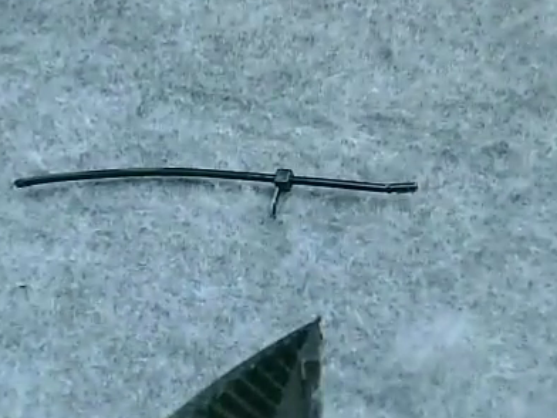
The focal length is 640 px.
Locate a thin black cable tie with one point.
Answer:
(215, 174)

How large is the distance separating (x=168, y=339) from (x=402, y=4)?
4.29 inches

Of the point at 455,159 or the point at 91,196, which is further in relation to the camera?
the point at 91,196

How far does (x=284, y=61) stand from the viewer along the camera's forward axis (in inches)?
7.08

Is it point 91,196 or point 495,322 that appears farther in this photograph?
point 91,196

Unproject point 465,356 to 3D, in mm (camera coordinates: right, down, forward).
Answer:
(45, 35, 149)

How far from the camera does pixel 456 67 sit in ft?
0.552

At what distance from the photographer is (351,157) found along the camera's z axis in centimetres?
16.8

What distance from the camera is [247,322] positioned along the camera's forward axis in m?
0.163

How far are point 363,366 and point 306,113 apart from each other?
0.225ft

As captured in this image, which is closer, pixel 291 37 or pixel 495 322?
pixel 495 322

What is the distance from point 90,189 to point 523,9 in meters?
0.126

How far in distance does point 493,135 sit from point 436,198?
22mm

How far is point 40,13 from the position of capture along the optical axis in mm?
201

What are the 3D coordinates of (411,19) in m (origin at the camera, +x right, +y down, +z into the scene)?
(0.036, -0.051, 0.175)

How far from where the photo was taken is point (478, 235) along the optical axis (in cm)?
15.5

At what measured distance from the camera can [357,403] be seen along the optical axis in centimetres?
15.2

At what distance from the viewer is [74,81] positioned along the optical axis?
0.633 feet
